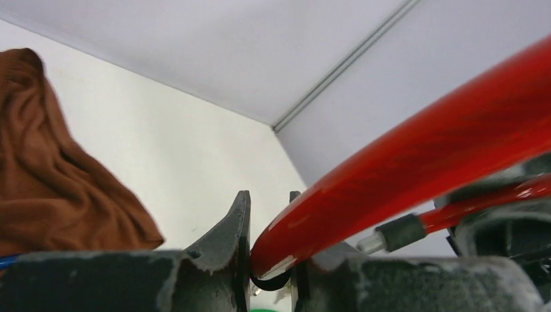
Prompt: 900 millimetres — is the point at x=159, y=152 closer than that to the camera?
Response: Yes

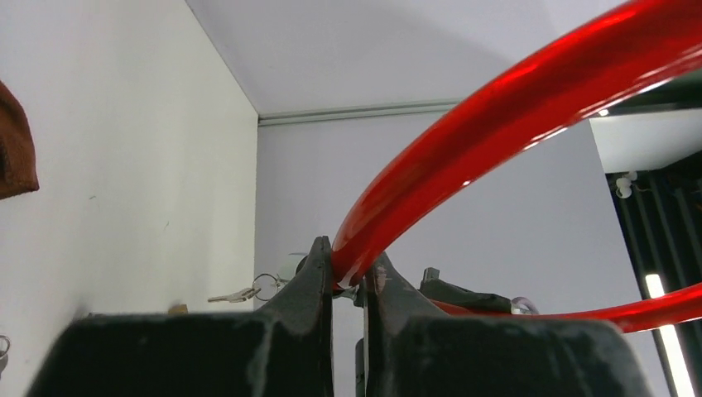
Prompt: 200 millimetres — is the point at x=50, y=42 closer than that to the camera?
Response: No

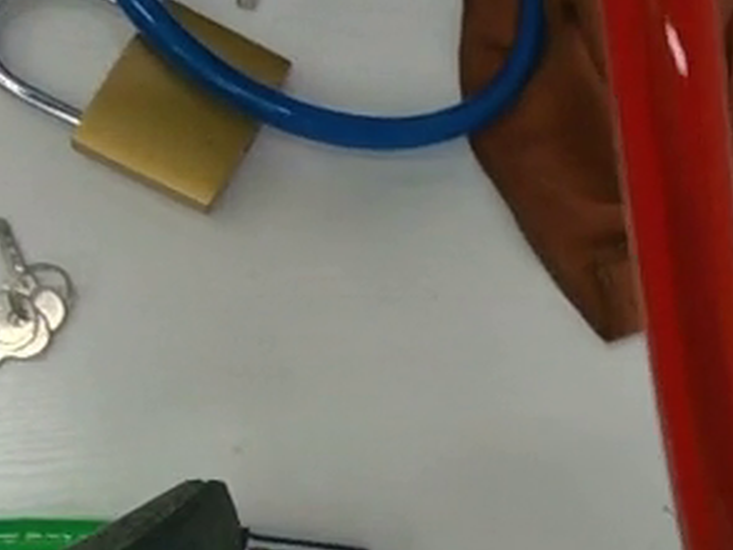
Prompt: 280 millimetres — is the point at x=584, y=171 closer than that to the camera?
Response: No

